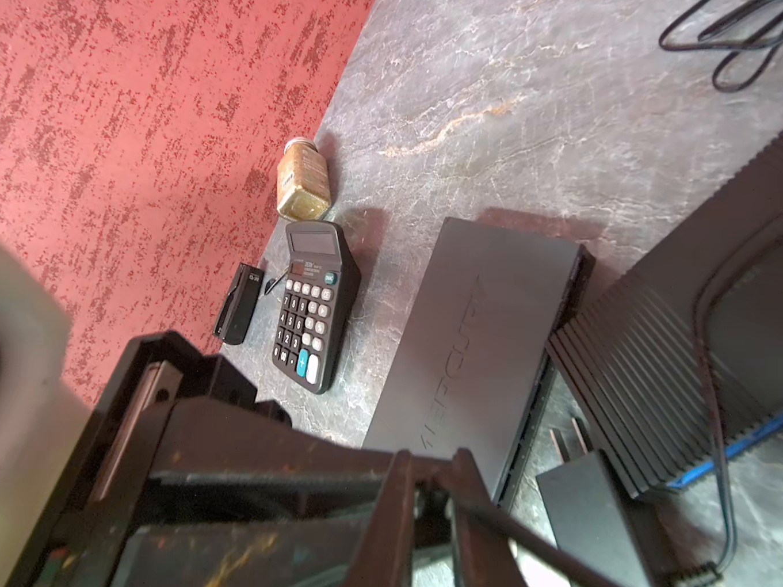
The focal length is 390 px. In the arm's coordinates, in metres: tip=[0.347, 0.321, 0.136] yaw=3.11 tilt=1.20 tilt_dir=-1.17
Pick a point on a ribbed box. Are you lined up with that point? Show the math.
Ribbed box: at (777, 305)
Going straight down, the gripper lands at: (600, 481)
Offset right in the image ≈ 0.072 m
Offset up in the image ≈ 0.045 m
Image right, in the arm's axes = (cos(yaw), sin(yaw)) = (cos(3.11), sin(3.11)) = (-1.000, 0.032)
Image up, in the arm's axes = (-sin(yaw), cos(yaw)) = (-0.032, -1.000)
Move = offset right × image right + offset up × image up = 0.072 × (-1.000, 0.032) + 0.045 × (-0.032, -1.000) = (-0.073, -0.043) m
Goal = tip + move = (0.347, 0.321) + (-0.073, -0.043) = (0.274, 0.278) m
Distance to move = √((-0.073)² + (-0.043)²) = 0.085 m
Lined up (within 0.02 m)? 0.085 ≥ 0.02, so no
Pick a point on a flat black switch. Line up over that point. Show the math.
Flat black switch: at (472, 335)
Going straight down, the gripper lands at: (600, 481)
Offset right in the image ≈ -0.057 m
Offset up in the image ≈ 0.069 m
Image right, in the arm's axes = (cos(yaw), sin(yaw)) = (cos(3.11), sin(3.11)) = (-1.000, 0.032)
Image up, in the arm's axes = (-sin(yaw), cos(yaw)) = (-0.032, -1.000)
Move = offset right × image right + offset up × image up = -0.057 × (-1.000, 0.032) + 0.069 × (-0.032, -1.000) = (0.055, -0.071) m
Goal = tip + move = (0.347, 0.321) + (0.055, -0.071) = (0.402, 0.250) m
Distance to move = √(0.055² + (-0.071)²) = 0.090 m
Already lined up (within 0.02 m)? 0.090 ≥ 0.02, so no
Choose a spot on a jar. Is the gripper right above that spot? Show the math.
Jar: at (304, 180)
Going straight down, the gripper lands at: (600, 481)
Offset right in the image ≈ -0.264 m
Offset up in the image ≈ 0.289 m
Image right, in the arm's axes = (cos(yaw), sin(yaw)) = (cos(3.11), sin(3.11)) = (-1.000, 0.032)
Image up, in the arm's axes = (-sin(yaw), cos(yaw)) = (-0.032, -1.000)
Move = offset right × image right + offset up × image up = -0.264 × (-1.000, 0.032) + 0.289 × (-0.032, -1.000) = (0.255, -0.297) m
Goal = tip + move = (0.347, 0.321) + (0.255, -0.297) = (0.602, 0.024) m
Distance to move = √(0.255² + (-0.297)²) = 0.391 m
Lined up (within 0.02 m)? 0.391 ≥ 0.02, so no
